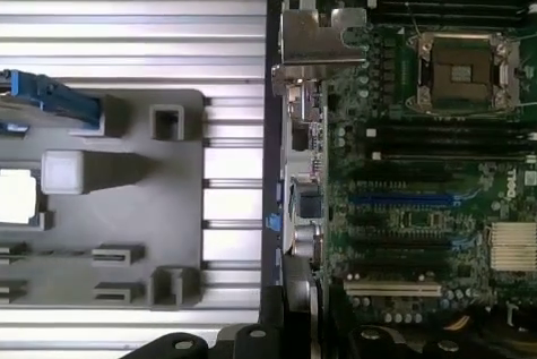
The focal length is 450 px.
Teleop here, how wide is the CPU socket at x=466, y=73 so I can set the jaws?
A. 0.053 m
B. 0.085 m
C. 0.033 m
B
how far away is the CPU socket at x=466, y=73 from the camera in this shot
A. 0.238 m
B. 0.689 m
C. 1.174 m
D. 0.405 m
D
